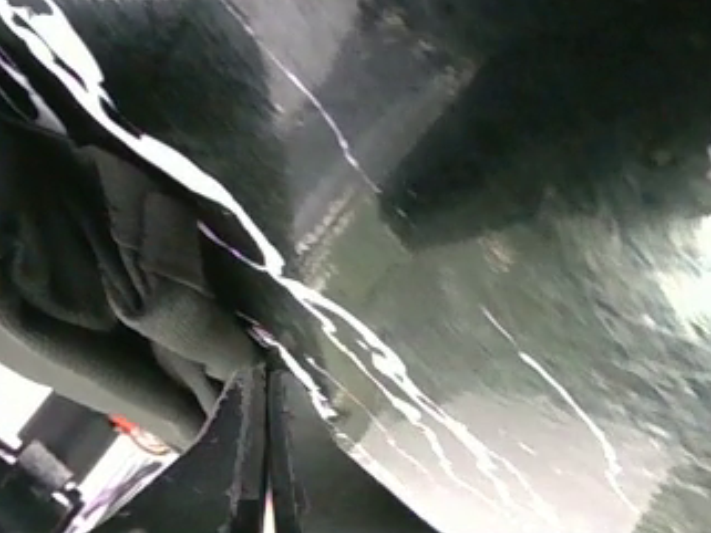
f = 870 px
Q1. Depth of the bunched black hem seen at column 47, row 253 from the viewer, in cm? Answer in JSON.
A1. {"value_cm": 15.4}

Q2. Depth of the spot at column 324, row 63 from the viewer, in cm? Answer in JSON.
A2. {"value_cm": 9.2}

Q3. Depth of the spot at column 200, row 208 from the viewer, in cm? Answer in JSON.
A3. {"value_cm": 15.7}

Q4. Depth of the spot at column 402, row 109 from the viewer, in cm? Answer in JSON.
A4. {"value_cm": 9.0}

Q5. Depth of the spot at column 512, row 51 from the viewer, in cm? Answer in JSON.
A5. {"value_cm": 7.4}

Q6. Depth of the spot at column 9, row 264 from the viewer, in cm? Answer in JSON.
A6. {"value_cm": 14.7}

